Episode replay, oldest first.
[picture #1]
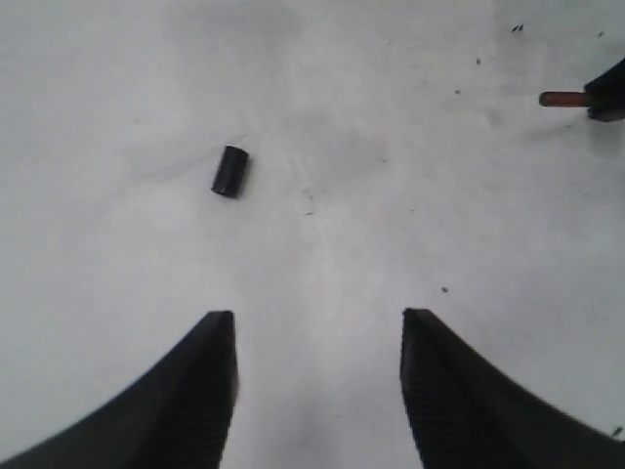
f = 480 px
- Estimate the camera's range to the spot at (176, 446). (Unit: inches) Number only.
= 2.9
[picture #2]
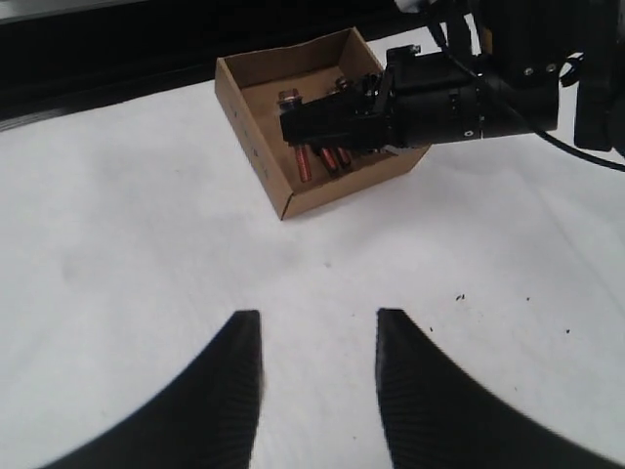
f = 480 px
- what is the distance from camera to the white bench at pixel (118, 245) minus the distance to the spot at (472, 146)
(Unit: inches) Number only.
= -5.1
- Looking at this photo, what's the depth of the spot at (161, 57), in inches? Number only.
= 19.1
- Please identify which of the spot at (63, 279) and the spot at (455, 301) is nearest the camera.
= spot at (63, 279)
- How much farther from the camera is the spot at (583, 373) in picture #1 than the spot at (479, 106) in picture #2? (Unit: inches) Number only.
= 2.1
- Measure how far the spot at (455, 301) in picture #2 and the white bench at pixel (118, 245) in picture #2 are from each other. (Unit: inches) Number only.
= 11.6
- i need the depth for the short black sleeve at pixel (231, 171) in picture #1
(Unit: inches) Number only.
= 13.3
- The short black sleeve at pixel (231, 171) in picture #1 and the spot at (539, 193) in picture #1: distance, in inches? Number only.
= 9.1
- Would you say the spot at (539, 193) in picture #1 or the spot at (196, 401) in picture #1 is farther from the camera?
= spot at (539, 193) in picture #1
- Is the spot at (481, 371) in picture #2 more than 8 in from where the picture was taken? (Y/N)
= Y
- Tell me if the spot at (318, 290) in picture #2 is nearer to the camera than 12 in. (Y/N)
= N
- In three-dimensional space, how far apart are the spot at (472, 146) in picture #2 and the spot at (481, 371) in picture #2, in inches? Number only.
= 9.3
